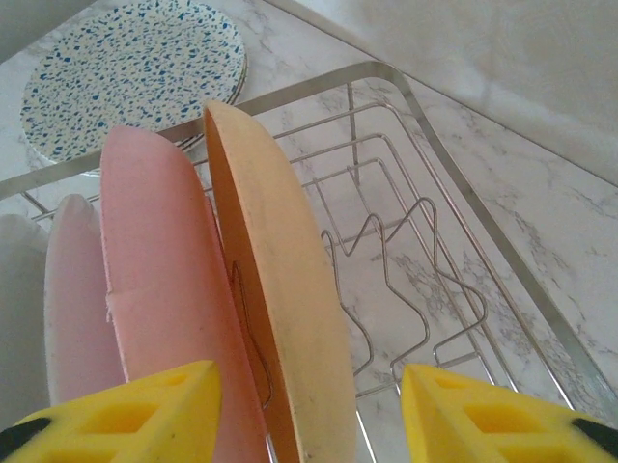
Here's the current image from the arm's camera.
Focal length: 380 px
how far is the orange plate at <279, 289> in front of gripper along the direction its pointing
17 millimetres in the pointing direction.

